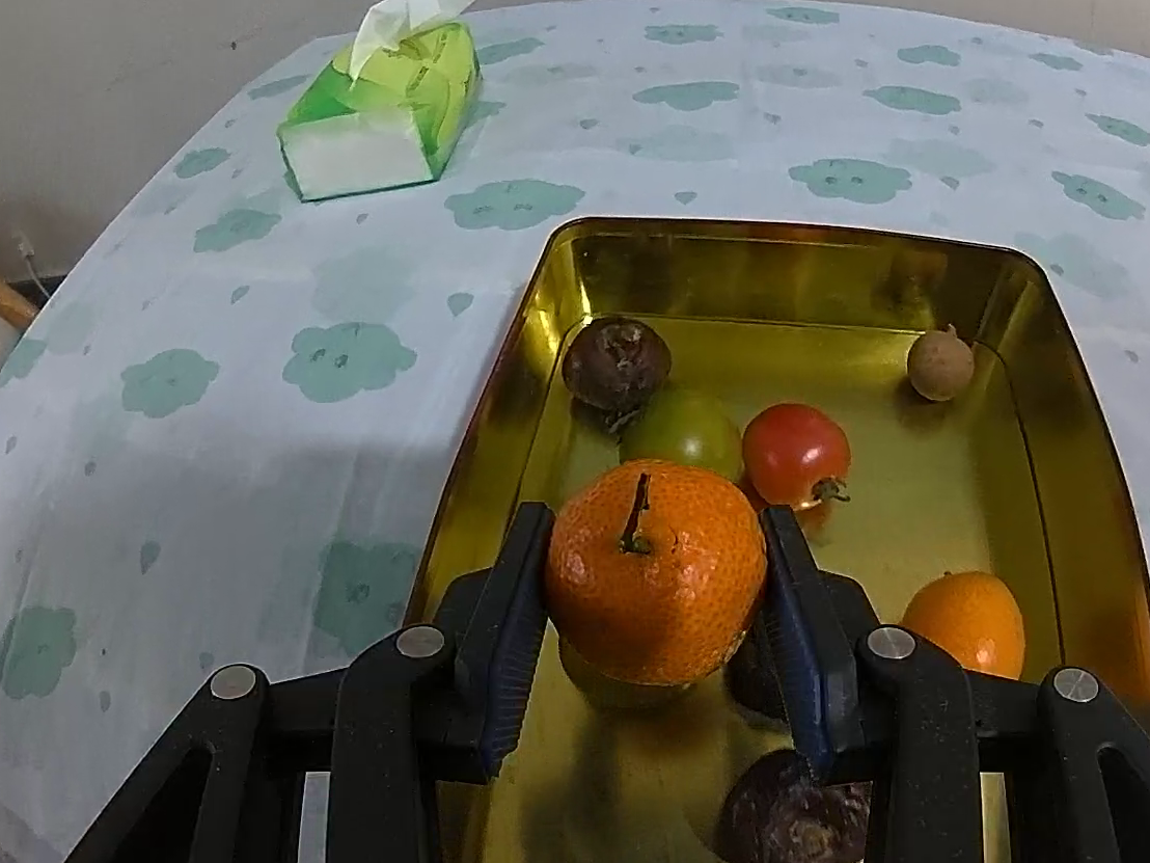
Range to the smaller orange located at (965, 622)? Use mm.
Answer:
133 mm
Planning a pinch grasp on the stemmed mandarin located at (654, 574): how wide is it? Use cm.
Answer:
3.4 cm
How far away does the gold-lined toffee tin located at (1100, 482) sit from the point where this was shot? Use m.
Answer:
0.144 m
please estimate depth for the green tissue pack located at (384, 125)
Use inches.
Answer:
12.2 in
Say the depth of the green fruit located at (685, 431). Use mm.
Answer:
181 mm
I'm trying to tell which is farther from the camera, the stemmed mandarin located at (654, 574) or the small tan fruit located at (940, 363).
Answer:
The small tan fruit
